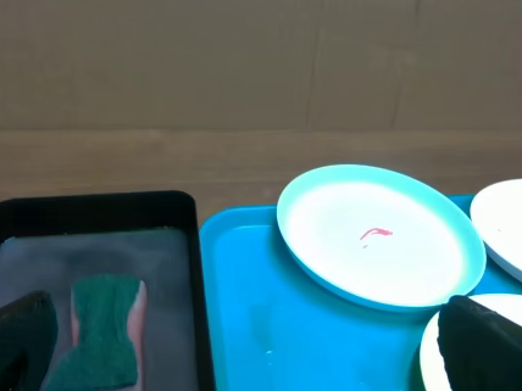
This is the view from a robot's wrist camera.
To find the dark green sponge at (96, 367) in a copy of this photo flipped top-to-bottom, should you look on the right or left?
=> Left
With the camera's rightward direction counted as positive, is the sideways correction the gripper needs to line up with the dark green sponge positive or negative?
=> Negative
